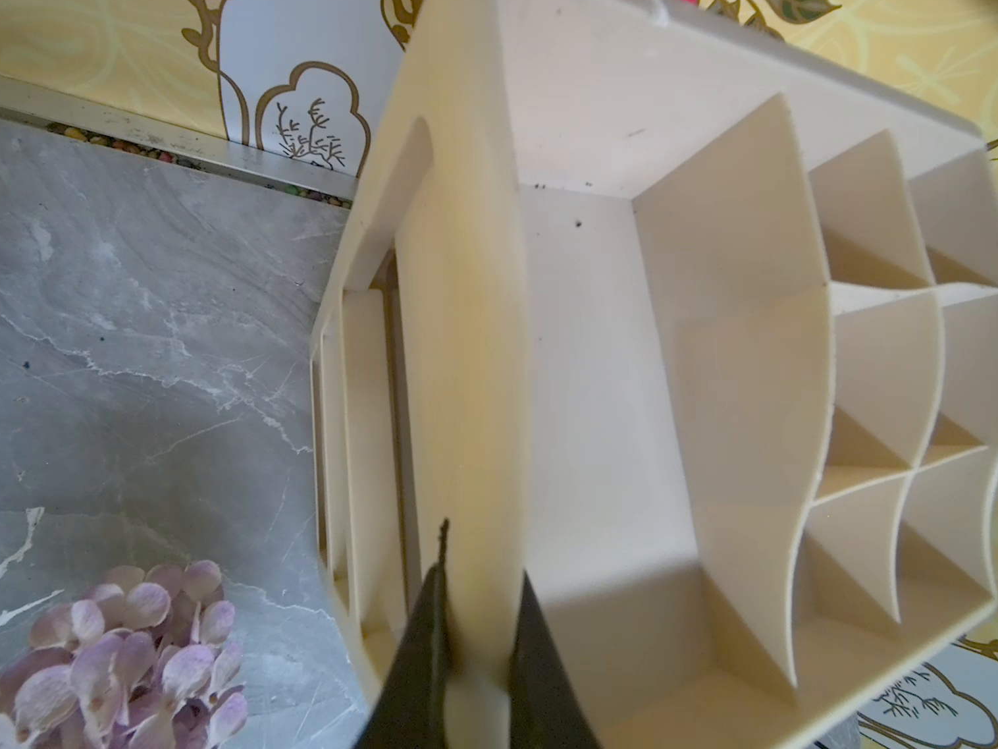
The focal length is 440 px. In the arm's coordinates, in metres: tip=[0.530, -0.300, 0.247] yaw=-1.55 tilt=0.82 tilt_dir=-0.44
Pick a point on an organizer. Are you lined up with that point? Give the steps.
Organizer: pixel (672, 349)
Going straight down, the gripper lands at: (371, 533)
Offset right in the picture ≈ 0.112 m
Offset up in the picture ≈ 0.069 m
Picture right, in the arm's axes = (cos(yaw), sin(yaw)) = (cos(-1.55), sin(-1.55)) = (0.021, -1.000)
Picture up, in the arm's axes = (-sin(yaw), cos(yaw)) = (1.000, 0.021)
Move = offset right * picture right + offset up * picture up = 0.112 * (0.021, -1.000) + 0.069 * (1.000, 0.021) = (0.071, -0.111) m
Goal = tip + move = (0.530, -0.300) + (0.071, -0.111) = (0.601, -0.411) m
Length of the move = sqrt(0.071^2 + (-0.111)^2) = 0.132 m
Lined up (within 0.02 m)? 0.132 >= 0.02, so no
